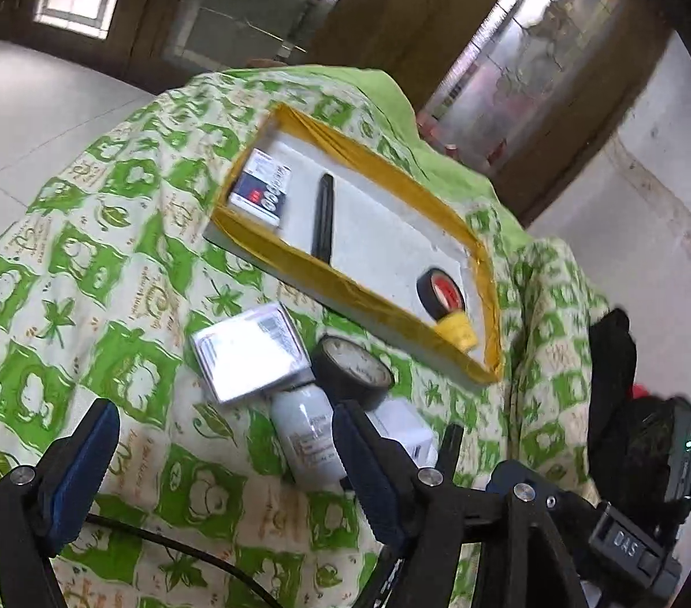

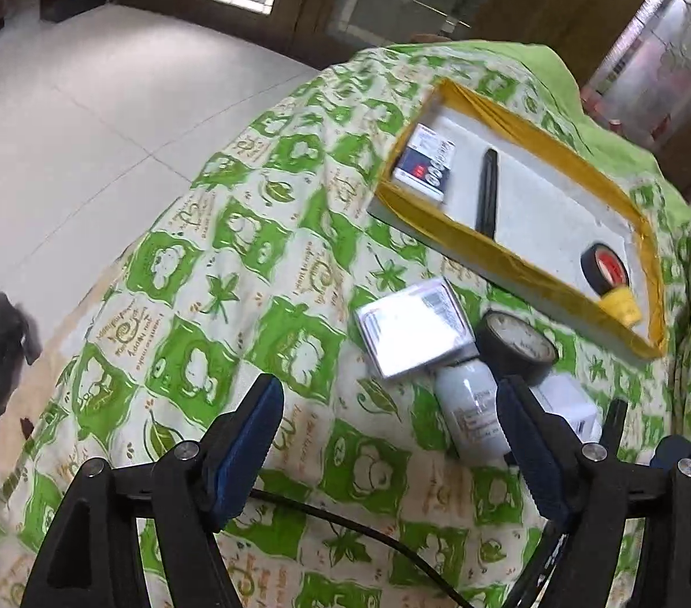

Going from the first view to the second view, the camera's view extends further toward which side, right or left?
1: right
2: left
2: left
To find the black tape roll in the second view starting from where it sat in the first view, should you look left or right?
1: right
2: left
1: right
